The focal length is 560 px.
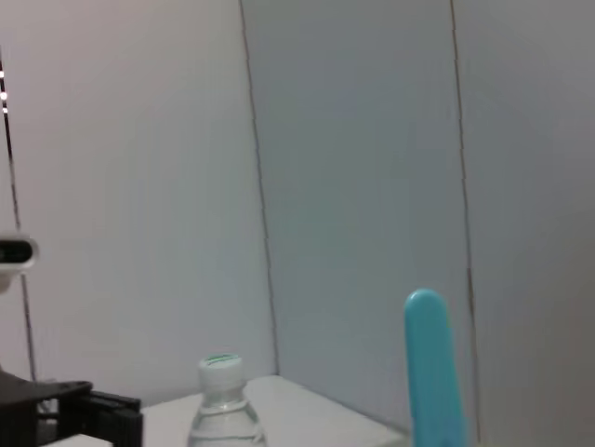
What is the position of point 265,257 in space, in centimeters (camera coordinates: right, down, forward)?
(-6.1, 5.3, 90.3)

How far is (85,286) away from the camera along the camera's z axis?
2.600 feet

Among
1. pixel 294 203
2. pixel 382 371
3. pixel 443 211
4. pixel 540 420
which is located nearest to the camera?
pixel 540 420

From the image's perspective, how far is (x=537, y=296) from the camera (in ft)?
1.646

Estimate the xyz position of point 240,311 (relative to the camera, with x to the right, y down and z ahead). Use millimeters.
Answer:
(-100, 137, 888)

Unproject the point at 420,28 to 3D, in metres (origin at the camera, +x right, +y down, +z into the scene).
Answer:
(0.120, -0.201, 0.581)

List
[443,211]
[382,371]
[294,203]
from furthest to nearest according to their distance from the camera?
[294,203] → [382,371] → [443,211]

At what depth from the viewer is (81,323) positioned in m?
0.792

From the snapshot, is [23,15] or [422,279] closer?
[422,279]

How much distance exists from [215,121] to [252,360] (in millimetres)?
380

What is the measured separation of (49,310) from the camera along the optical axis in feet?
2.545

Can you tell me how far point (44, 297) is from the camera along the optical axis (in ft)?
2.534

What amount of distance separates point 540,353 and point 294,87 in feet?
1.548

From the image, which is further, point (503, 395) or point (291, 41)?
point (291, 41)

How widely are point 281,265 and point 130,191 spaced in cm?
24.8

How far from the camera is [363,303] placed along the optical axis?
0.707 meters

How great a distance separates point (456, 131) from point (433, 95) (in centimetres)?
4.8

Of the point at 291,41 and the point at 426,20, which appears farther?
the point at 291,41

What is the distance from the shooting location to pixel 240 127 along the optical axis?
34.78 inches

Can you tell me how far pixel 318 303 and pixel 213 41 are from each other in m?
0.426

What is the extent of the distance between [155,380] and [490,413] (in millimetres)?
492

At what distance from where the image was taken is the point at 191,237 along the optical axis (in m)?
0.852

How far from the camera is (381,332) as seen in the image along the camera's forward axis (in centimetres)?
68.4
